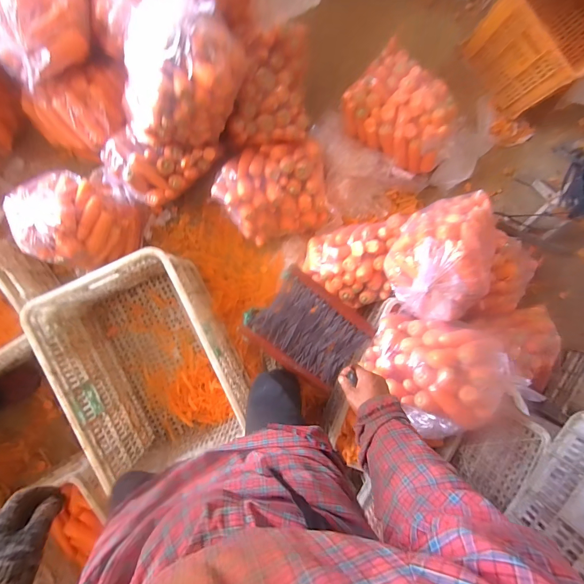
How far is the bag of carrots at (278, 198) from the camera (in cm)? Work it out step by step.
Edges: (212, 198), (325, 181)
Real size ≈ 36.9 cm
Size in pixels = √((325 − 212)² + (198 − 181)²) = 114 px
Focal length ≈ 330 px
Depth = focal length × real size / size in pixels = 330 × 36.9 / 114 = 106.8 cm
